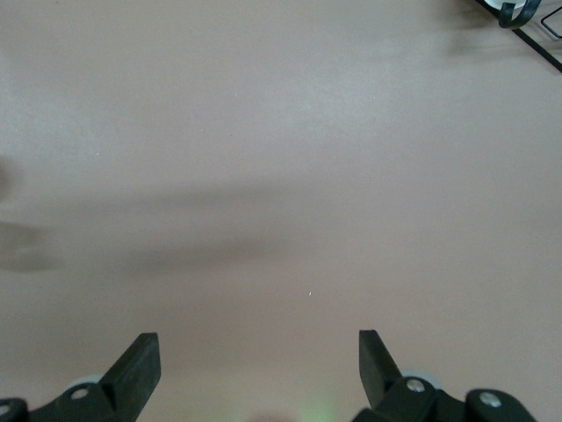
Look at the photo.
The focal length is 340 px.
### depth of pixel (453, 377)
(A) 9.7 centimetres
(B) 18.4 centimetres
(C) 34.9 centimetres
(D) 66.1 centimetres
(D)

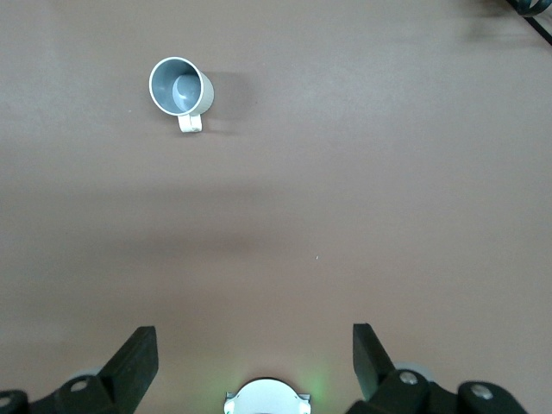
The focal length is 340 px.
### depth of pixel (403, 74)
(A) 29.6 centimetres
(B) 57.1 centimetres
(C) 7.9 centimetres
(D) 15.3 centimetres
(B)

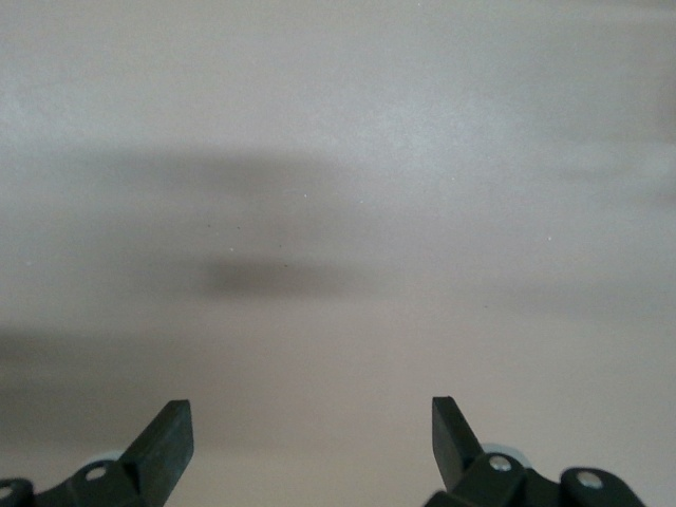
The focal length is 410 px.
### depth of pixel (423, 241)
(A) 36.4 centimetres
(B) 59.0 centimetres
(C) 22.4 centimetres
(A)

